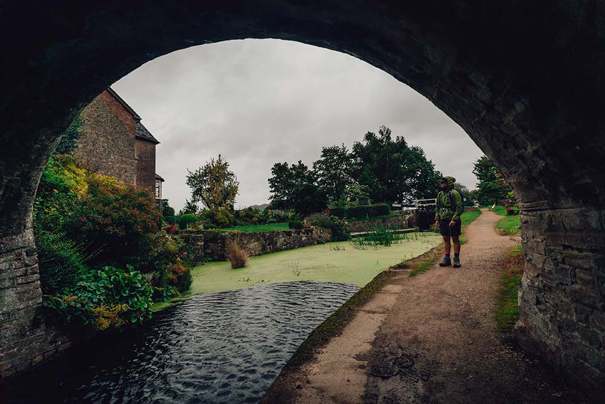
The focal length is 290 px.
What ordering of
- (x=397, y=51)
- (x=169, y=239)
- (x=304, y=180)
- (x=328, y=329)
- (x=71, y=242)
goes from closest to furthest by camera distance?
(x=397, y=51) < (x=328, y=329) < (x=71, y=242) < (x=169, y=239) < (x=304, y=180)

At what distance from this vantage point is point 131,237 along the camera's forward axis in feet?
21.5

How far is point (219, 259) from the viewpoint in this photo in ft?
41.5

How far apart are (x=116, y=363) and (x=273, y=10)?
4604mm

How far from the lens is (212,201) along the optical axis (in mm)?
32219

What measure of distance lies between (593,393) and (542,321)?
27.7 inches

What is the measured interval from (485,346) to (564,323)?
88cm

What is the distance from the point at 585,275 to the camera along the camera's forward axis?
232 centimetres

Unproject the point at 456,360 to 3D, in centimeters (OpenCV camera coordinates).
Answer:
(156, 161, 298)

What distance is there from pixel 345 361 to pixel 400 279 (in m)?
3.62

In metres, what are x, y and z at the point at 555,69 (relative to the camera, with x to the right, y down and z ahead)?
(1.52, -0.79, 1.77)

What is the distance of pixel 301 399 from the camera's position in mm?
2521

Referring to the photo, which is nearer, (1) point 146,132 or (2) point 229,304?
(2) point 229,304

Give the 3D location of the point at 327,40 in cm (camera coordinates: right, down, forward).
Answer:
(25, -168, 306)

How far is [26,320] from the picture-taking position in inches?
158

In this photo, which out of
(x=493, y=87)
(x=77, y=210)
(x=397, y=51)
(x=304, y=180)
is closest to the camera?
(x=493, y=87)

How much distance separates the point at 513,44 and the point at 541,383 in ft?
8.79

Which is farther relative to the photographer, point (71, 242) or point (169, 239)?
point (169, 239)

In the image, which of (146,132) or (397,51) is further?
(146,132)

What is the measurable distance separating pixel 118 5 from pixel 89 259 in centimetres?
512

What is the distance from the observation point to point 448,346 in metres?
3.29

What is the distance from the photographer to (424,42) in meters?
2.27

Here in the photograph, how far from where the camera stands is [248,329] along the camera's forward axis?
4.72 meters
